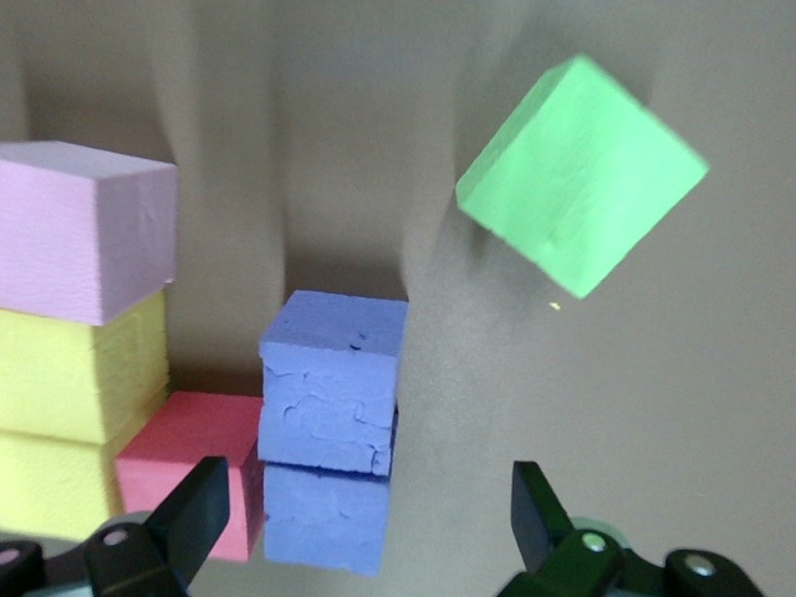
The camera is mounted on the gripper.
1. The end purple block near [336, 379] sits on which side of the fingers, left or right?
left
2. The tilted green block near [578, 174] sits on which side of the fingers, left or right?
right
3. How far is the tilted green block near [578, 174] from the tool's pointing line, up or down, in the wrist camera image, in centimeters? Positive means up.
10.6
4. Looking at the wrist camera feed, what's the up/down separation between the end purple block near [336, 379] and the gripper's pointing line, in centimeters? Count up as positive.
3.2
